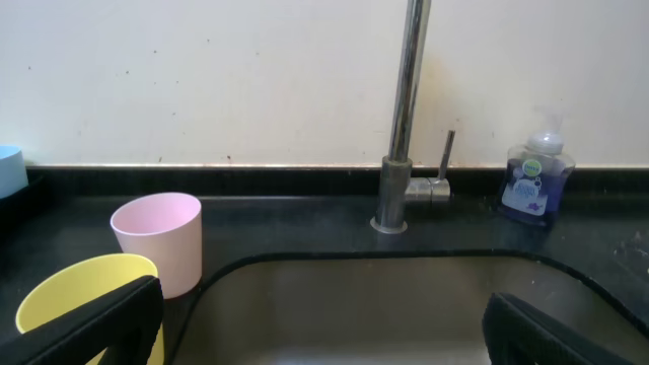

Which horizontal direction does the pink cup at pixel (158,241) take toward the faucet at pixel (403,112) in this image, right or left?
right

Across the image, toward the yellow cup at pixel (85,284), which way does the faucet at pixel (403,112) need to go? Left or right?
left

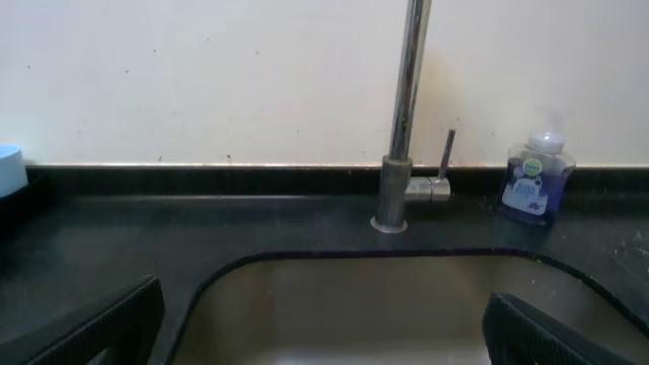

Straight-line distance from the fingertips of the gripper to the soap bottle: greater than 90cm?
nope

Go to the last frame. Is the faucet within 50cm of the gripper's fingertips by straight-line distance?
yep

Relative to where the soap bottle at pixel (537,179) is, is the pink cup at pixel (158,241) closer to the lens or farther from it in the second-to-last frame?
closer

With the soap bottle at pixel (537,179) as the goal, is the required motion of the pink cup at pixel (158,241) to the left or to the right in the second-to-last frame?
right

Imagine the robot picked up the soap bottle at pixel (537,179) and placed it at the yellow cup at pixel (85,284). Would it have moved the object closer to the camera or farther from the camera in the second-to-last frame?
closer

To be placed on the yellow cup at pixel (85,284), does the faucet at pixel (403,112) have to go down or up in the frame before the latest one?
down

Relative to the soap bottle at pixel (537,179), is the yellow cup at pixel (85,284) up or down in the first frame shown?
down

